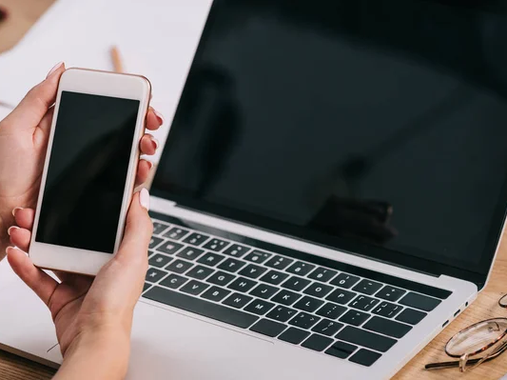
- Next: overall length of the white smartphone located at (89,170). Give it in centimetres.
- ~14.4cm
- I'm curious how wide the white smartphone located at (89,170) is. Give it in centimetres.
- ~6.4cm
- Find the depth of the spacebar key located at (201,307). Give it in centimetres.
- ~82.1cm
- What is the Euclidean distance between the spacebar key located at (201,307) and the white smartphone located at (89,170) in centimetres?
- ~12.9cm
